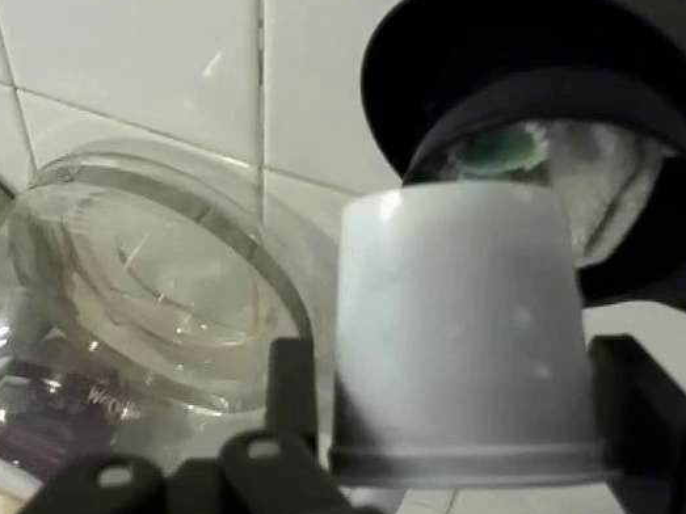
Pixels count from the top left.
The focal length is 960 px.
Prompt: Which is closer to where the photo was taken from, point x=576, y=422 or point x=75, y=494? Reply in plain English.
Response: Should be point x=75, y=494.

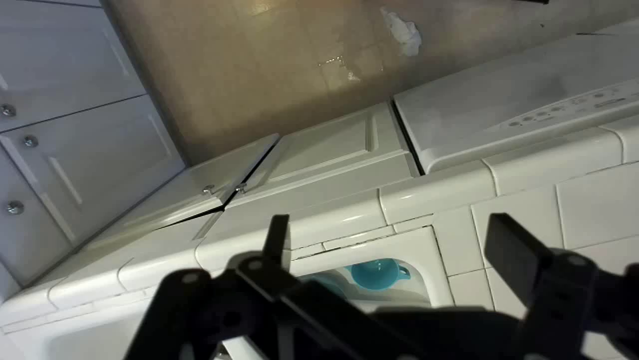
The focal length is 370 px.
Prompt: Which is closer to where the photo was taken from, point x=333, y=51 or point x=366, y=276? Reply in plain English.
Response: Should be point x=366, y=276.

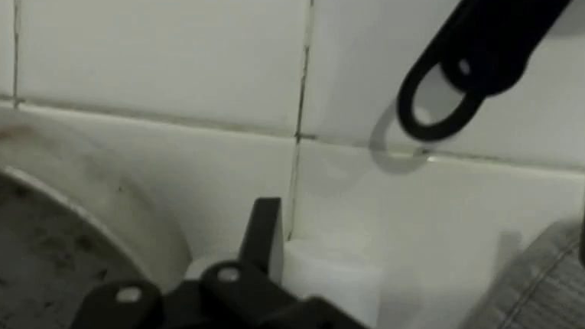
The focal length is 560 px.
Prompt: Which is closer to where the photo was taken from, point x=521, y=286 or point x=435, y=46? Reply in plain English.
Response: Should be point x=435, y=46.

